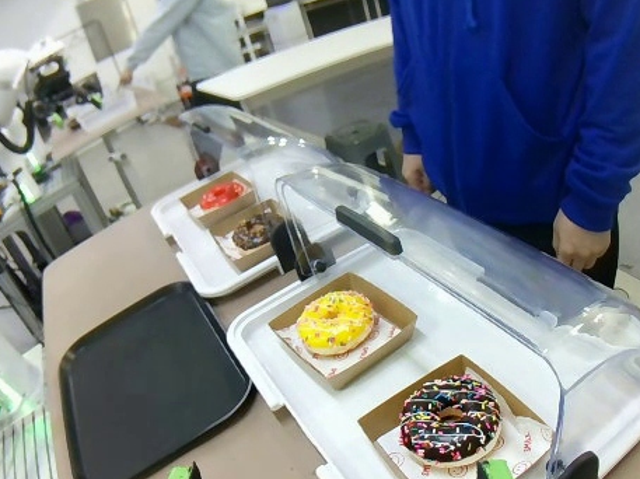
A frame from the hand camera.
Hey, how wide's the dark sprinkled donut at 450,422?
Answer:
About 0.090 meters
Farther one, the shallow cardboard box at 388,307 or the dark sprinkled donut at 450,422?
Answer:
The shallow cardboard box
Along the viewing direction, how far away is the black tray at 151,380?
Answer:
About 0.640 meters
